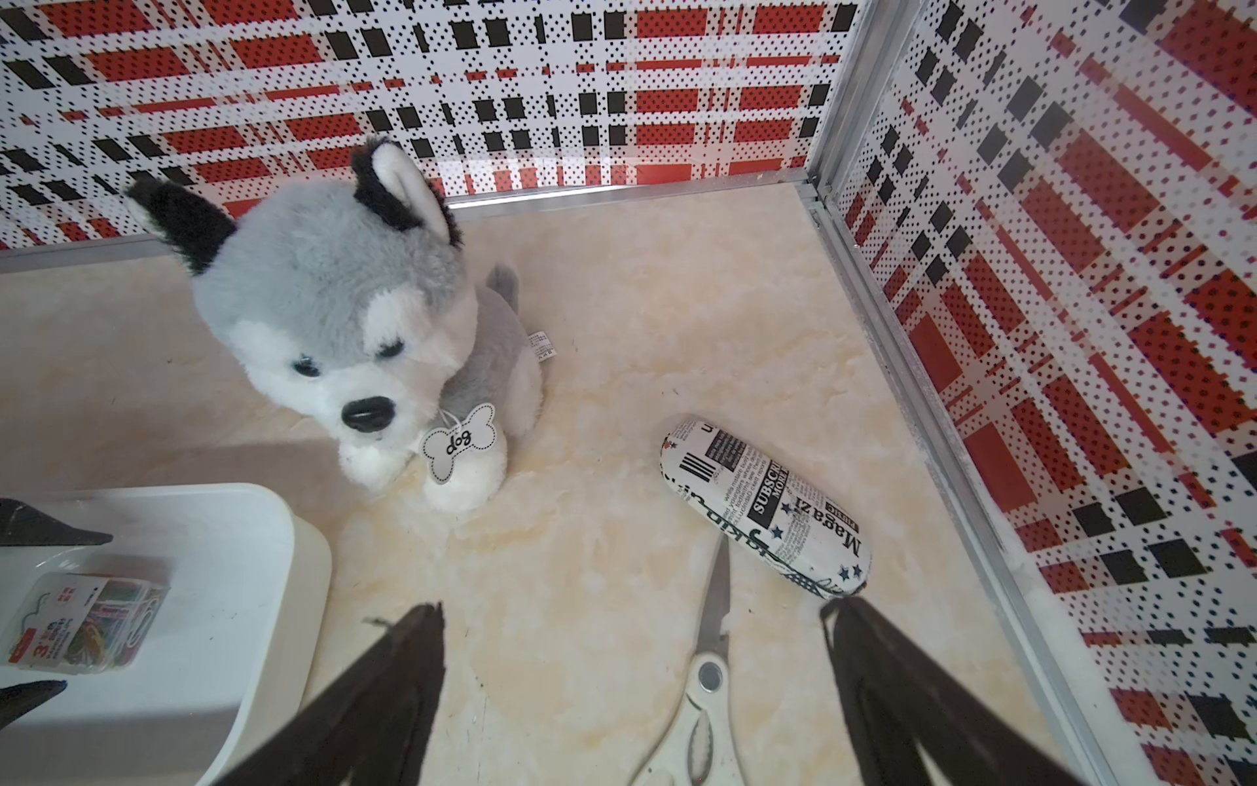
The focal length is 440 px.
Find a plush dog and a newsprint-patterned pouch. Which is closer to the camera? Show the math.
Plush dog: at (353, 319), depth ≈ 18.5 cm
Newsprint-patterned pouch: at (761, 505), depth ≈ 30.6 cm
Compare the depths: 18.5 < 30.6
Answer: plush dog
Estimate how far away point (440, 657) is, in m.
0.10
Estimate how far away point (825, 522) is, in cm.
30.7
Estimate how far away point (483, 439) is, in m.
0.29
